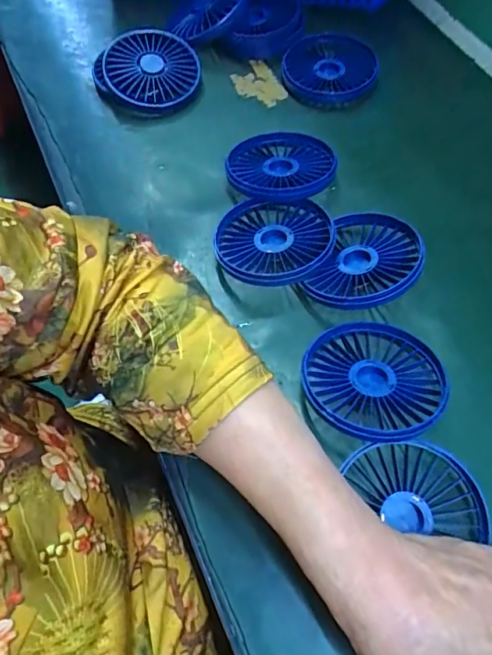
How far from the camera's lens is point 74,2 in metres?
0.51

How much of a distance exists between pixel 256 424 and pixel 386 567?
0.08 meters

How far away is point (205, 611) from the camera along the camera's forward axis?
0.30 m

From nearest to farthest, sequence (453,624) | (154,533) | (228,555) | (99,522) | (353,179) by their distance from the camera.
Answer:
(453,624) < (99,522) < (228,555) < (154,533) < (353,179)

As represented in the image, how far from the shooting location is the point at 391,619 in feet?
0.62

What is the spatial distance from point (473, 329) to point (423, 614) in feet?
0.66

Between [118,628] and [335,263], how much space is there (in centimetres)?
25.3

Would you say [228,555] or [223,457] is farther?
[228,555]

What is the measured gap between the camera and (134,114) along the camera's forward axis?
1.377 ft

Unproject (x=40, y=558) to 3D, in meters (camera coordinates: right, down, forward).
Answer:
(-0.083, 0.094, 0.188)

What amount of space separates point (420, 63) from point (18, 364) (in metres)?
0.48

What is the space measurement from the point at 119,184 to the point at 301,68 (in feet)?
0.71

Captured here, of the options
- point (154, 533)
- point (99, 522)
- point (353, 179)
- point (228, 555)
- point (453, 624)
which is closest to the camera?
point (453, 624)

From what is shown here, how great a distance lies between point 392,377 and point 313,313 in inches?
2.94

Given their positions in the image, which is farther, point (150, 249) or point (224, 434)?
point (150, 249)

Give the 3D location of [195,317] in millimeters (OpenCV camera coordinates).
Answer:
(-27, -5, 248)

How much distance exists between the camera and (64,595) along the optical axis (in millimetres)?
192

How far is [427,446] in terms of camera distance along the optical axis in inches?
10.54

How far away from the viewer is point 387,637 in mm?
189

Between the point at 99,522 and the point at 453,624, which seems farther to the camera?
the point at 99,522

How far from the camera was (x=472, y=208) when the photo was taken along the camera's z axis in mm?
385

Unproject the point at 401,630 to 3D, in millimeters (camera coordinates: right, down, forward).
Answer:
(63, 124, 188)

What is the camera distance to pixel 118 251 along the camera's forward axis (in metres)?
0.26
